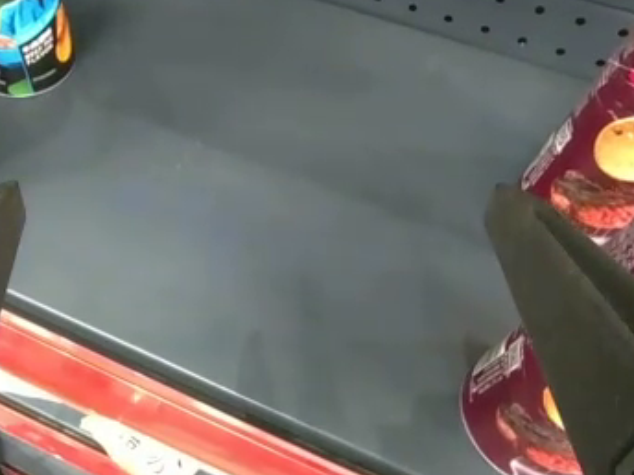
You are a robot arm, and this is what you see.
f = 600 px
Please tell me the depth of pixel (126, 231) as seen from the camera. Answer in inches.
12.3 in from the camera.
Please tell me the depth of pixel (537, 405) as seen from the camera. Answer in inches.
8.8 in from the camera.
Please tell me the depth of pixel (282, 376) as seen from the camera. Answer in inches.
11.2 in from the camera.
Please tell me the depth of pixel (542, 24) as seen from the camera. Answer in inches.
16.2 in from the camera.
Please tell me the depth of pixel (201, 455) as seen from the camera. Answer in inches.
11.3 in from the camera.
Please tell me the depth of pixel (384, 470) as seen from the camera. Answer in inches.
10.8 in from the camera.
